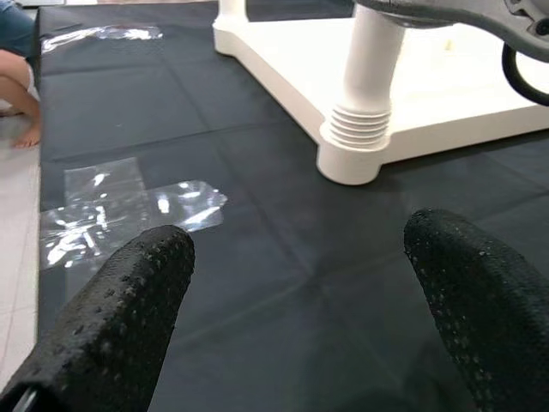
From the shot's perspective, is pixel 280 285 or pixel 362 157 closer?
pixel 280 285

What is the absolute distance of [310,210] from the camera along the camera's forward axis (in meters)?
0.24

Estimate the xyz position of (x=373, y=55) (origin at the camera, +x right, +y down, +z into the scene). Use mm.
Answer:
(58, -92, 215)

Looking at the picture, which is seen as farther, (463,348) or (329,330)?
(329,330)

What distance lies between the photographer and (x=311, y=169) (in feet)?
0.92

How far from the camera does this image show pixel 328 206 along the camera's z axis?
24.7 cm

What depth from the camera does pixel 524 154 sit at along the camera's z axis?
0.32 metres

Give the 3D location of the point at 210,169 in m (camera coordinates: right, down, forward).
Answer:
(-0.053, -0.027, 0.272)

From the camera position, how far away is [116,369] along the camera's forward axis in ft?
0.20

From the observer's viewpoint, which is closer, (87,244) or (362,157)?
(87,244)

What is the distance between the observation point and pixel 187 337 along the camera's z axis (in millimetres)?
166

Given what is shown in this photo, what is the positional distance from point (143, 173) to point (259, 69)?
0.20 metres

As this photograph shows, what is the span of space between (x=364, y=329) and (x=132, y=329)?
0.452 ft

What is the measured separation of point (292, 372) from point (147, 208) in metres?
0.14

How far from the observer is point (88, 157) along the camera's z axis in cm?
27.5

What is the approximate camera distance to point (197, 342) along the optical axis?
0.16 m

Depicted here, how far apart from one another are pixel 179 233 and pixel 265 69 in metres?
0.33

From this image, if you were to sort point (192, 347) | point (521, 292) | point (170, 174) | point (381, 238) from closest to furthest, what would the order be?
point (521, 292) → point (192, 347) → point (381, 238) → point (170, 174)

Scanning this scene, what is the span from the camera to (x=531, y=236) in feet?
0.78

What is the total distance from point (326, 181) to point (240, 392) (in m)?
0.16

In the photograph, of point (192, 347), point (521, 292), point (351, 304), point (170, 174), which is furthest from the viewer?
point (170, 174)

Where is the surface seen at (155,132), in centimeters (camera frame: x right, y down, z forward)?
(-11.0, -6.4, 31.0)

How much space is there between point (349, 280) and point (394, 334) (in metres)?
0.04
